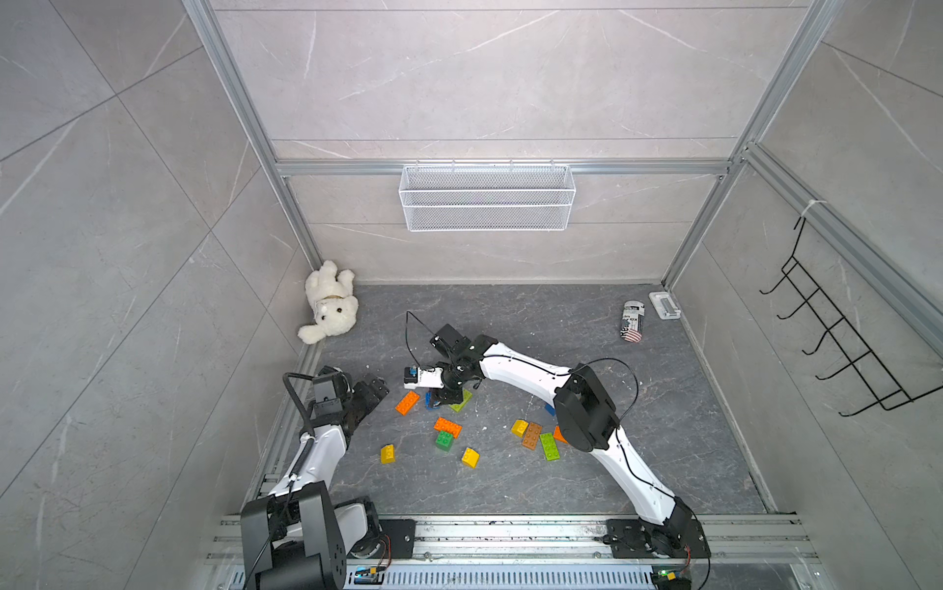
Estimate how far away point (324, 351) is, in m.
1.071
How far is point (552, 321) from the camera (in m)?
1.132
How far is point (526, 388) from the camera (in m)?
0.660
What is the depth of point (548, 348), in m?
1.062
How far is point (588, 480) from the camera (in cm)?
83.0
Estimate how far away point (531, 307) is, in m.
1.165
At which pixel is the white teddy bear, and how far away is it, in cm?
(329, 292), 109.3 cm
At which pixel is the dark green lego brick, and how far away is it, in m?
(444, 440), 0.850 m
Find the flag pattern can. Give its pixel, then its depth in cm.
(633, 310), 111.2 cm
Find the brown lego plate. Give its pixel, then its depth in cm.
(534, 431), 89.4 cm
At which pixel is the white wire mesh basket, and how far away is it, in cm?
(540, 202), 95.5 cm
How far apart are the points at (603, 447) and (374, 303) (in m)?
0.844
